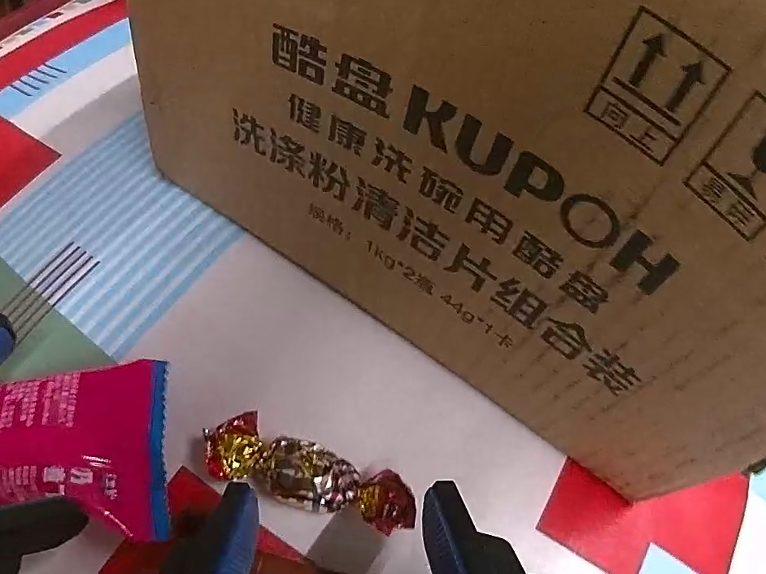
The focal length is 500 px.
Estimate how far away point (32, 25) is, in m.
0.256
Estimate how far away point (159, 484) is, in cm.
13.0
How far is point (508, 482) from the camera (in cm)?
15.7
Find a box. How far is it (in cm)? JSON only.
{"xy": [488, 84], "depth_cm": 8.0}
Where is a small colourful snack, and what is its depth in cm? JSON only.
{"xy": [302, 473], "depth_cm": 13.3}
